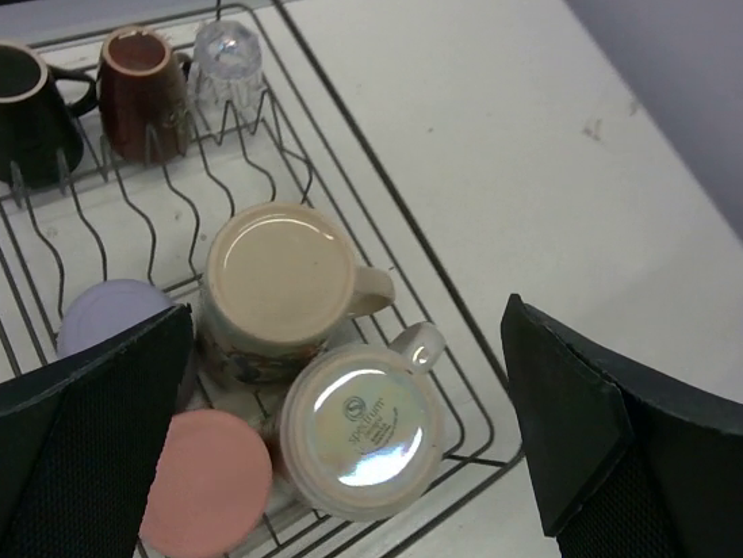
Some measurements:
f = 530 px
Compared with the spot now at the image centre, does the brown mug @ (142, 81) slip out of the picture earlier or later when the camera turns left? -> Later.
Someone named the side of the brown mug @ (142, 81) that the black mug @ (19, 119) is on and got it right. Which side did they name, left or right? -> Left.
